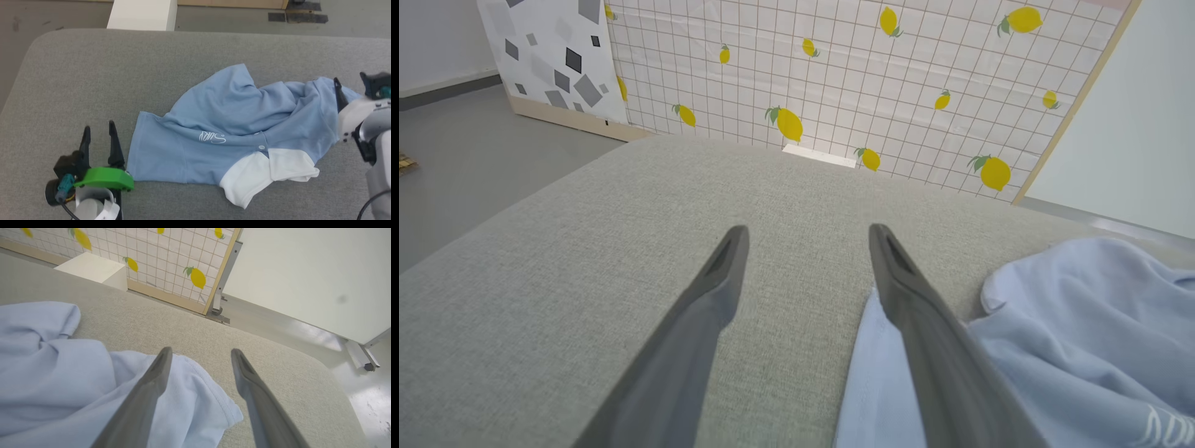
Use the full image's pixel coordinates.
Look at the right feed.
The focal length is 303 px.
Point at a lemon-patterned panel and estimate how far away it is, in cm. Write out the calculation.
Location: (865, 80)
Endpoints: (628, 101), (1074, 101)
Size in pixels = 1074 − 628 = 446 px
Physical size ≈ 124.7 cm
Depth = focal length × physical size ÷ size in pixels = 303 × 124.7 ÷ 446 = 84.7 cm
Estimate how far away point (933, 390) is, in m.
0.061
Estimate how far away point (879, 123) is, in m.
0.826
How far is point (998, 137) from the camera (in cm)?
76.9
